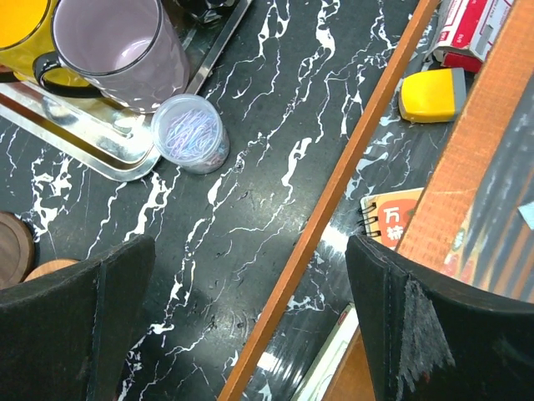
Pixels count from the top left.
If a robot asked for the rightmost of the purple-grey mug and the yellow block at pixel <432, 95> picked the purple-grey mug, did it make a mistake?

Yes

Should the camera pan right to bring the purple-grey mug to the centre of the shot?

No

